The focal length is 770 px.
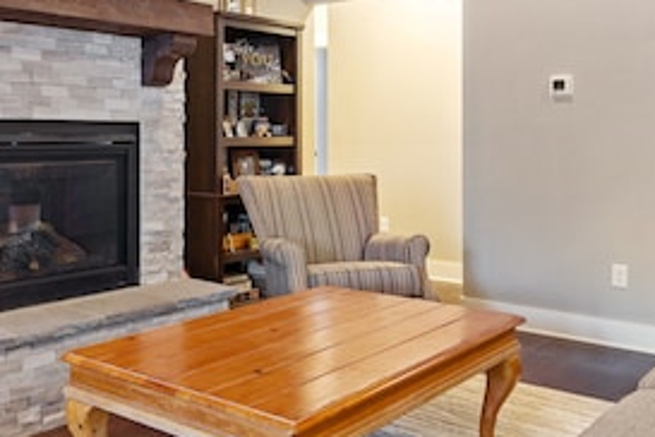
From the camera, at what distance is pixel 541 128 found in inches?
182

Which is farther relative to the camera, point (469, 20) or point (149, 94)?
point (469, 20)

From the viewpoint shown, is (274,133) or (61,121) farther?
(274,133)

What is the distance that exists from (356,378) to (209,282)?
7.38 feet

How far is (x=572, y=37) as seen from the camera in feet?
14.7

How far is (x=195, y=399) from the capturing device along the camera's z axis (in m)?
1.89

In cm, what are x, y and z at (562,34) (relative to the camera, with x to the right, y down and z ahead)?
(127, -103, 449)

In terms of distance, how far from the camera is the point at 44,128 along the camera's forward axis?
3.32 m

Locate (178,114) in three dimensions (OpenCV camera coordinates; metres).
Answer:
(-0.79, -0.55, 3.97)

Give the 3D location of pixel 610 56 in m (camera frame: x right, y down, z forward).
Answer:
(1.47, -0.88, 4.38)

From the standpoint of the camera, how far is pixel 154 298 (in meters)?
3.46

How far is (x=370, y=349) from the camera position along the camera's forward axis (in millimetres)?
2376

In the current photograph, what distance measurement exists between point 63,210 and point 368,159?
332 cm

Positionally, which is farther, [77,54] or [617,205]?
[617,205]

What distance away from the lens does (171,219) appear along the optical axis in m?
3.94

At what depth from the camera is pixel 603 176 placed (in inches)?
176

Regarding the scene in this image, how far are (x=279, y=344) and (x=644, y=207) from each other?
2692mm

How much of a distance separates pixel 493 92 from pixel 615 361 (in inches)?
62.9

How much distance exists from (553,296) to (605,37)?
4.76 ft

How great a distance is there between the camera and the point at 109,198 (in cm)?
369

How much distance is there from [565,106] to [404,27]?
199 cm
